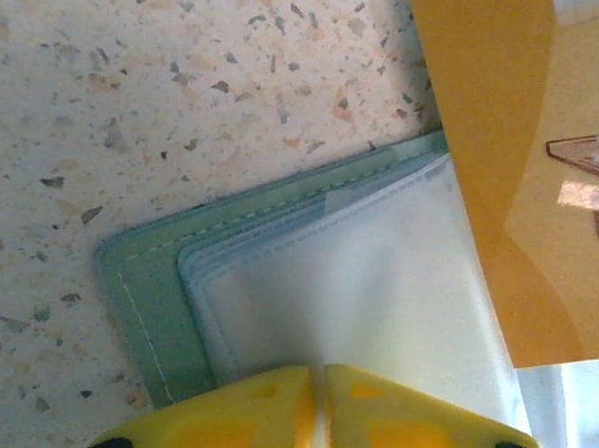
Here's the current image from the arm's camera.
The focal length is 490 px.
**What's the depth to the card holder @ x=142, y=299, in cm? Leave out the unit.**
8.4

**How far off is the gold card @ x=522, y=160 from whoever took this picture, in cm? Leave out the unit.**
9.0

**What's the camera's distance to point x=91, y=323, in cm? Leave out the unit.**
8.5

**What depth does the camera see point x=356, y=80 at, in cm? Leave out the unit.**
9.2

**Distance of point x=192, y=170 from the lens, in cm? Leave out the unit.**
8.5

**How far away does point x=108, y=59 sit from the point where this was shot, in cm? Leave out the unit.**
7.6

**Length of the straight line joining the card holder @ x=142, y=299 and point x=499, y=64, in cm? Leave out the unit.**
7.4

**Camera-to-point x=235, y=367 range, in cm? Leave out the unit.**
9.0

